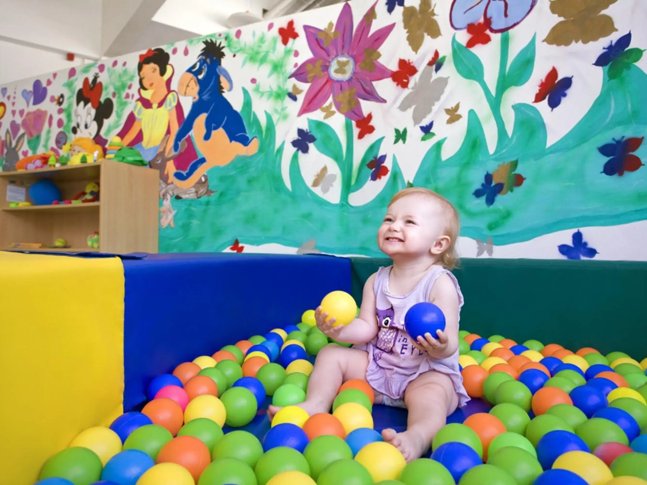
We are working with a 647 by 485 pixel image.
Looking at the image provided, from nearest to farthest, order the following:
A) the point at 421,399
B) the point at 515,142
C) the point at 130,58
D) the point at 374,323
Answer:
the point at 421,399 < the point at 374,323 < the point at 515,142 < the point at 130,58

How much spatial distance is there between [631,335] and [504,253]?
0.64 metres

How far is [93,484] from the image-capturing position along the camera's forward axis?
0.69m

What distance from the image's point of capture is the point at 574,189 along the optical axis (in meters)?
1.95

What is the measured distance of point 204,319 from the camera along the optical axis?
1385 mm

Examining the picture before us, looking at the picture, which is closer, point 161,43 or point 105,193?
point 105,193

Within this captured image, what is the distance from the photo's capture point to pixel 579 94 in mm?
1945

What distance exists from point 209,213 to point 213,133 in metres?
0.49

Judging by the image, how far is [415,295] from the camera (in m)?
1.22

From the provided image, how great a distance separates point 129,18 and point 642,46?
424cm

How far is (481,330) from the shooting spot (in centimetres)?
182

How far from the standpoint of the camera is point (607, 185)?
1.88 m

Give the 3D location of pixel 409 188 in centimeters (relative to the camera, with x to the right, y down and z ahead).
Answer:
(24, -15, 136)

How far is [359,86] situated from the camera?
249 centimetres

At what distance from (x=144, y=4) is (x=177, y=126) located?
1862mm

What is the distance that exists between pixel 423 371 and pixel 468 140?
4.44ft

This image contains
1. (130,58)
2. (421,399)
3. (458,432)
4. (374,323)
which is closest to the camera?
(458,432)

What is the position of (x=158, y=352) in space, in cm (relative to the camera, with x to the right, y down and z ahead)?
(-41, 27, 119)

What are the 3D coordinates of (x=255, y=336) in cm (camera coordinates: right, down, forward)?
(-23, 32, 162)

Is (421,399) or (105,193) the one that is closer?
(421,399)

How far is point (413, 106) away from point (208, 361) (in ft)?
5.25

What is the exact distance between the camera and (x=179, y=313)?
126 cm

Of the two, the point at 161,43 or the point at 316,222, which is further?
the point at 161,43
